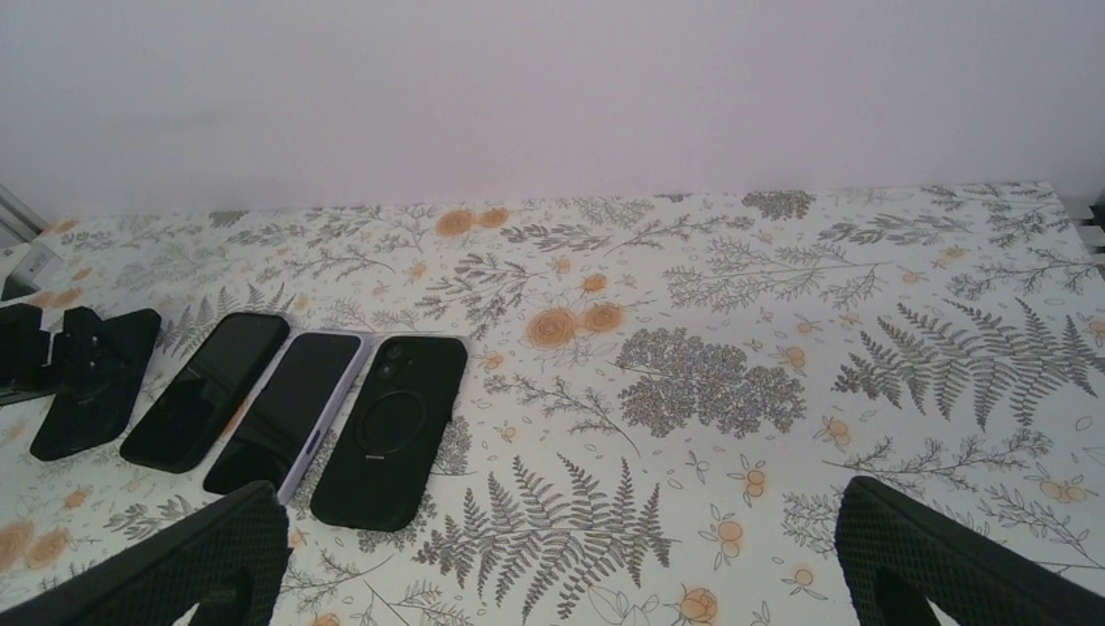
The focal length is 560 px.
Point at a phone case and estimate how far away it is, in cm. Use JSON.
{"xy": [132, 453], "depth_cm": 43.4}
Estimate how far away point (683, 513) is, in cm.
33.0
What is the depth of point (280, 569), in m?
0.095
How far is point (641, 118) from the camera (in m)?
0.465
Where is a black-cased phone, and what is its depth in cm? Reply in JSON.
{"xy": [374, 479], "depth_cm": 37.7}
